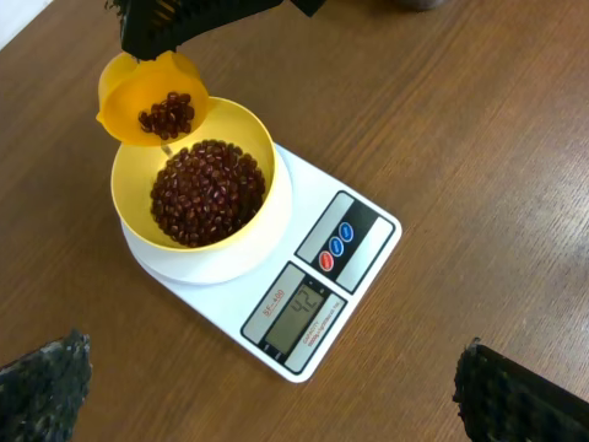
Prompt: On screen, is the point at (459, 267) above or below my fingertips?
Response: Above

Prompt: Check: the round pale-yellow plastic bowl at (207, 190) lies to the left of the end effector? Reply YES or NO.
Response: YES

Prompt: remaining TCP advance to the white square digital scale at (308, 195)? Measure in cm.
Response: 23.7 cm

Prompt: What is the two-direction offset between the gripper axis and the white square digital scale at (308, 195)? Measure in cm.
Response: Right 2.5 cm / down 5.4 cm

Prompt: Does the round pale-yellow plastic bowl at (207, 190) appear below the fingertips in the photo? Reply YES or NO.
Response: NO

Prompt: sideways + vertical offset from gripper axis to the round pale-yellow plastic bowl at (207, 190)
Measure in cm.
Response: Left 5.5 cm / down 4.3 cm

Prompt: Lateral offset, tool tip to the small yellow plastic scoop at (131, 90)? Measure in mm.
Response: Left 82 mm

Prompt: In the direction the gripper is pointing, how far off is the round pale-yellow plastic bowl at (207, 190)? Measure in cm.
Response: 21.9 cm

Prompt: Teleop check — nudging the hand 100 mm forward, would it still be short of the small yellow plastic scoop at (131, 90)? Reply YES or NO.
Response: YES

